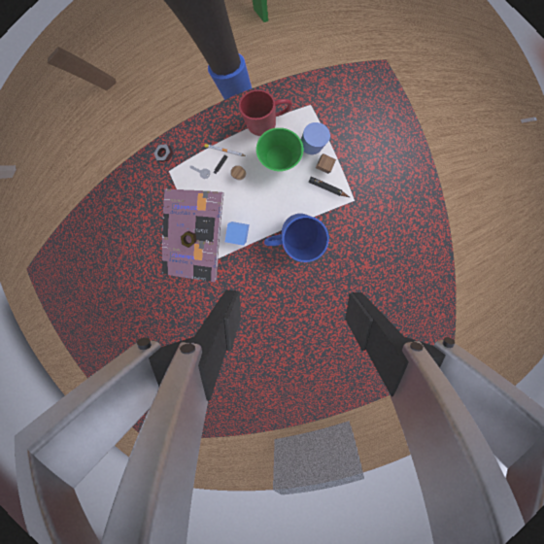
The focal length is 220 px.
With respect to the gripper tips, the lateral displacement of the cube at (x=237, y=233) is 3.6 inches to the left.
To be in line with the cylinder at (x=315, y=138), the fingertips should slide 2.5 inches to the right.
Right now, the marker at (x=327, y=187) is 15.9 inches from the gripper tips.
